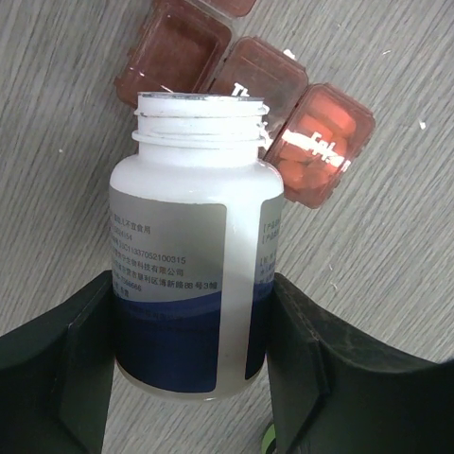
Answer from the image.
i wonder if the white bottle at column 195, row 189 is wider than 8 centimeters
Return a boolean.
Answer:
false
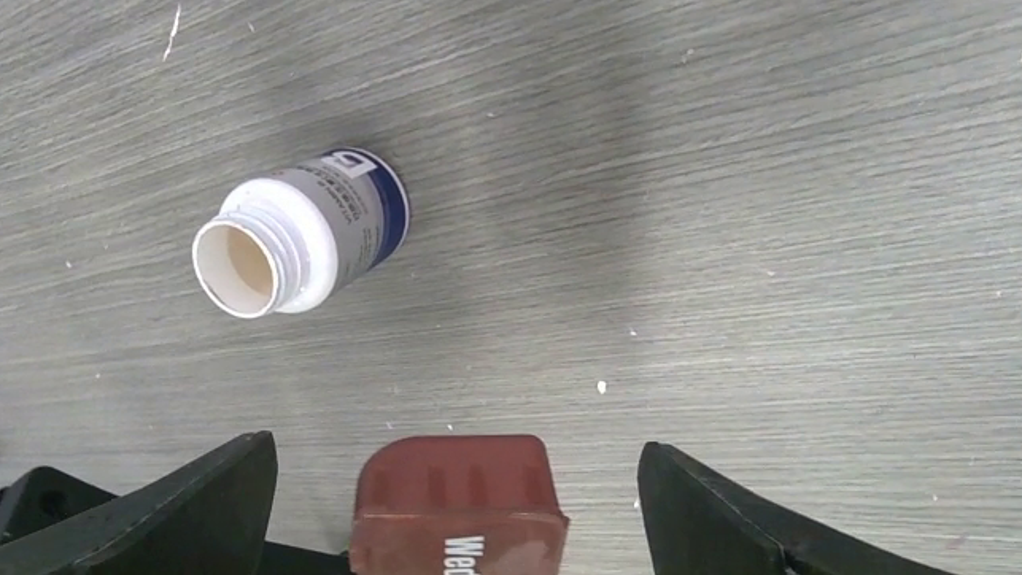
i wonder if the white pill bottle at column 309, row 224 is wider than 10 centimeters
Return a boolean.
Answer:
false
